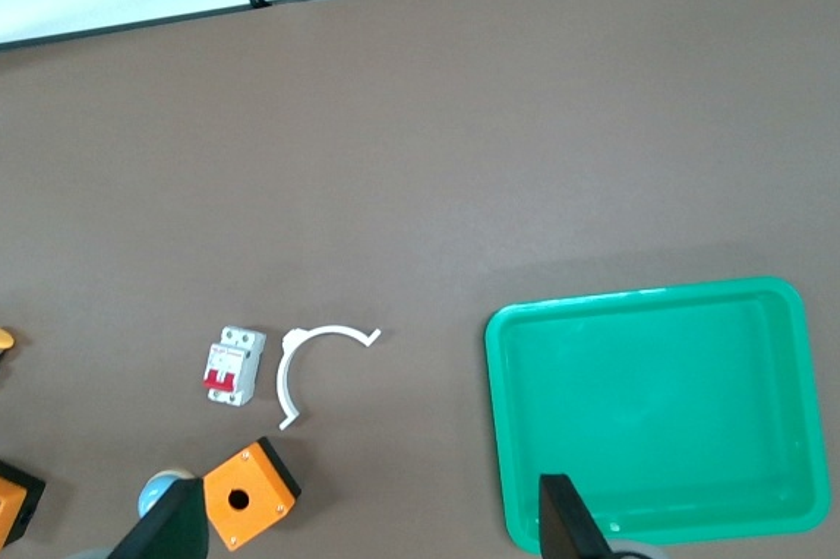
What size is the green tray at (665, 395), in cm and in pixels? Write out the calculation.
Physical size: about 33.5 cm
Edges: (497, 434), (815, 400)
Size in pixels = sqrt((815 - 497)^2 + (434 - 400)^2) = 320 px
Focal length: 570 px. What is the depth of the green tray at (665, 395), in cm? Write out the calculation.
Distance from the camera = focal length * physical size / size in pixels = 570 * 33.5 / 320 = 59.7 cm
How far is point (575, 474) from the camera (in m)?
0.61
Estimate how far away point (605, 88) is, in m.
0.63
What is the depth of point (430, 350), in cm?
63.0
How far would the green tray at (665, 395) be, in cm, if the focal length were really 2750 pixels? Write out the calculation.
Distance from the camera = focal length * physical size / size in pixels = 2750 * 33.5 / 320 = 287.9 cm
